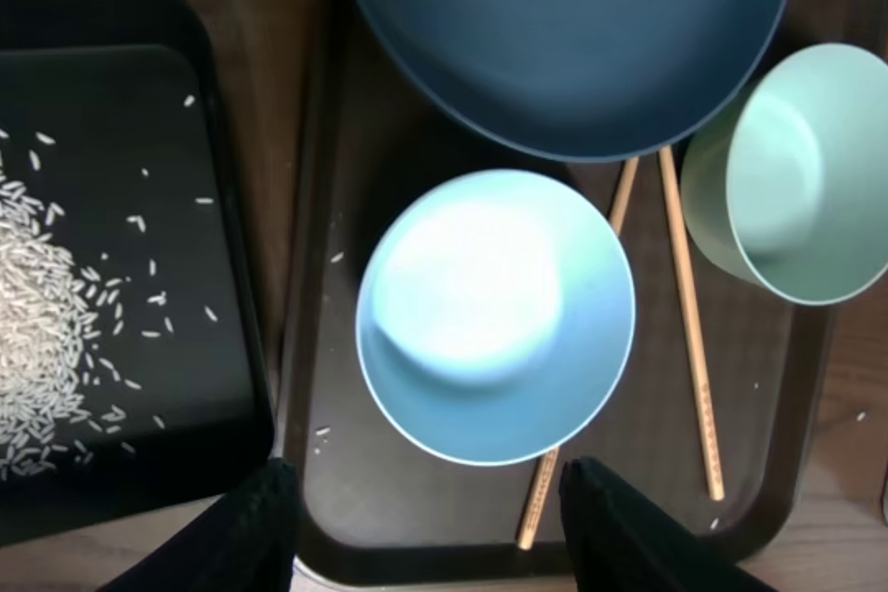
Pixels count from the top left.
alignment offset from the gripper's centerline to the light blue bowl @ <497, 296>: 3.5 cm to the right / 4.2 cm down.
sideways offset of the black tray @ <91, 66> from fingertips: 13.1 cm to the left.
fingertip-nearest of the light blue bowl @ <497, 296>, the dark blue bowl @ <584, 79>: The light blue bowl.
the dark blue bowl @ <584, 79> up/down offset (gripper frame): 5.4 cm up.
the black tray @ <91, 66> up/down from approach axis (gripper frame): 6.2 cm up.
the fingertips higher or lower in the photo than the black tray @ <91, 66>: Lower.
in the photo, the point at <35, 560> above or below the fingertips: Below.
